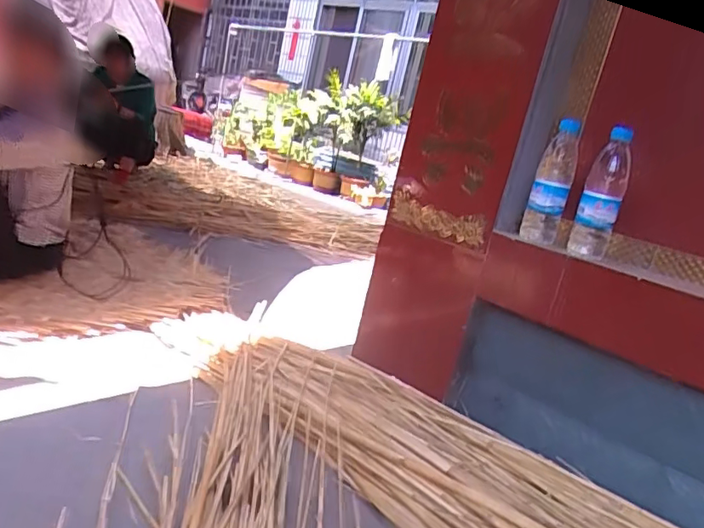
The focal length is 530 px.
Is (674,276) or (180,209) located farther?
(180,209)

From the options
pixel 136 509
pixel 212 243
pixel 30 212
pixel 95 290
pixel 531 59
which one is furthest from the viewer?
pixel 212 243

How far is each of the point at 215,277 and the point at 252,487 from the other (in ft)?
4.430

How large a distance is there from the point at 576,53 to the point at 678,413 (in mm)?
617

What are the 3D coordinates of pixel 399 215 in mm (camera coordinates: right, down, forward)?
(98, -100, 1096)

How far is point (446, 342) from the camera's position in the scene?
204.1 centimetres

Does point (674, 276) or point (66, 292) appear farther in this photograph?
point (66, 292)

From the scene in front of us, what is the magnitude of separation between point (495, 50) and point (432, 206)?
30.1 centimetres

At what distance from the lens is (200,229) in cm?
268.5

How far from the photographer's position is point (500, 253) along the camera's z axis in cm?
99.6

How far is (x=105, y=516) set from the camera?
27.32 inches

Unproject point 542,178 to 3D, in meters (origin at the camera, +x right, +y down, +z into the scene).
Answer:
(0.326, -0.146, 0.915)

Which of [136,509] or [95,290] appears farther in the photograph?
[95,290]

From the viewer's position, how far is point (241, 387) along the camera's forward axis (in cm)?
106.6

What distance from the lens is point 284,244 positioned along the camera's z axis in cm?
281.7

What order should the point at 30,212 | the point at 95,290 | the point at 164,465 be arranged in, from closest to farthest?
the point at 164,465, the point at 30,212, the point at 95,290

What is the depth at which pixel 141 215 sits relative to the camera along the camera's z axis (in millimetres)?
2578

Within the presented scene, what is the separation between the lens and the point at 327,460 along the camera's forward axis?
89.8cm

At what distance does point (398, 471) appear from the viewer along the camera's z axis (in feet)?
2.846

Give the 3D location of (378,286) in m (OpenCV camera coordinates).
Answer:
(0.094, 0.080, 1.897)

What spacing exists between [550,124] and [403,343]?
1.225 metres

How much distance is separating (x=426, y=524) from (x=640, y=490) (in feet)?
1.252

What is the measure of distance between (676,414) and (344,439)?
542 mm
